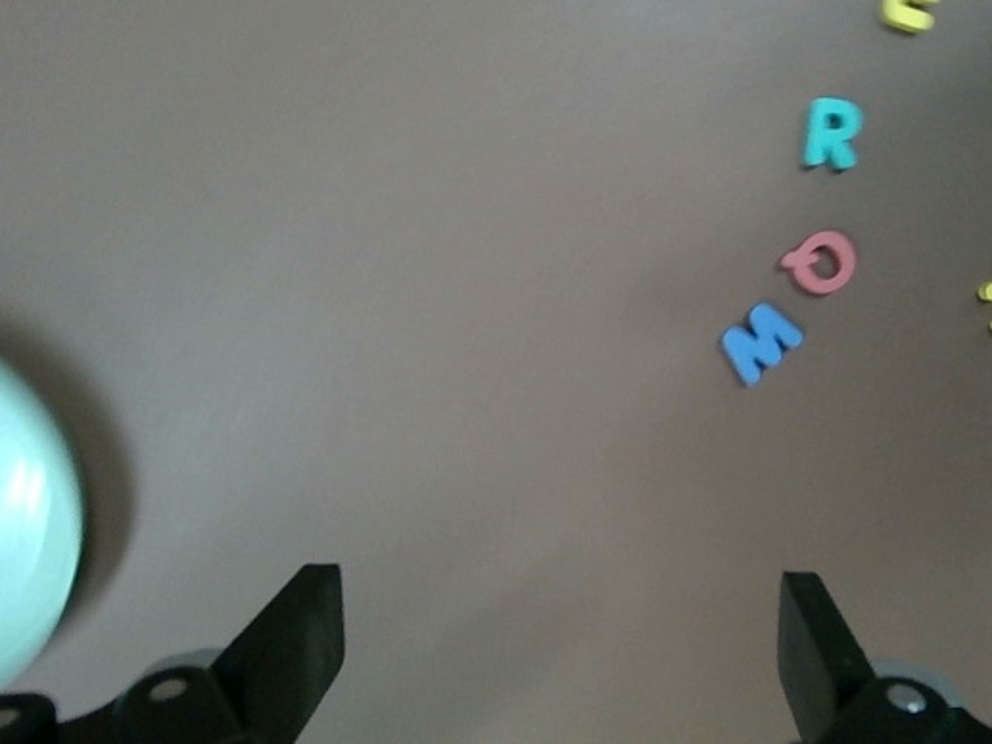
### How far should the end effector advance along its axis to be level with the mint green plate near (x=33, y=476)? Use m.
Still 0.202 metres.

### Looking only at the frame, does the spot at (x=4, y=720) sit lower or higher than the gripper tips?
The spot at (x=4, y=720) is lower in the frame.

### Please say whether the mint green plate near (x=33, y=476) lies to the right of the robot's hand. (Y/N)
N

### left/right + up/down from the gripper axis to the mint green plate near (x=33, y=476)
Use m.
Move the gripper 0.278 metres left and 0.031 metres down.

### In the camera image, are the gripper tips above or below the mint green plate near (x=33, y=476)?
In the camera image, the gripper tips are below the mint green plate near (x=33, y=476).

